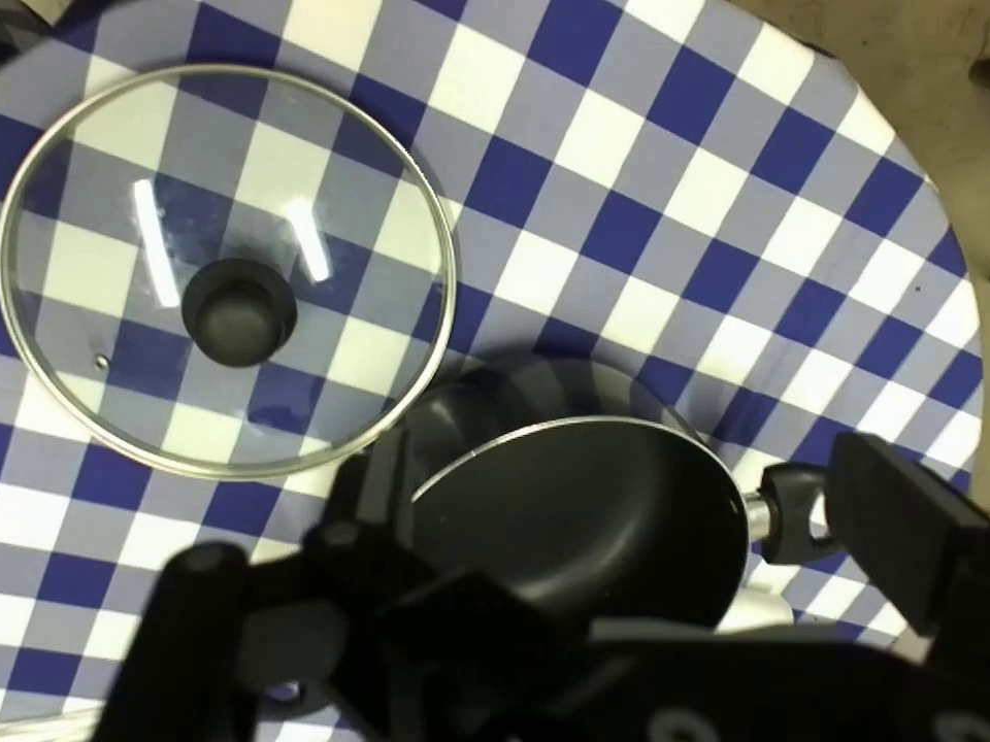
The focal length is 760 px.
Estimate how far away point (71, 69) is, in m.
0.370
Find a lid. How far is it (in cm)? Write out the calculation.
Location: (228, 254)
Endpoints: (225, 65), (225, 477)
Span in the image = 477 − 65 = 412 px
True span ≈ 24.4 cm
Distance = focal length × true span / span in the image = 760 × 24.4 / 412 = 45.0 cm
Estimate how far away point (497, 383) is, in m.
0.449
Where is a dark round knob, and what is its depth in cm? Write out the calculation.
Location: (237, 305)
Endpoints: (199, 349), (276, 272)
Span in the image = √((276 − 199)² + (349 − 272)²) = 109 px
True span ≈ 5.8 cm
Distance = focal length × true span / span in the image = 760 × 5.8 / 109 = 40.4 cm
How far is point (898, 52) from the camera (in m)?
1.265
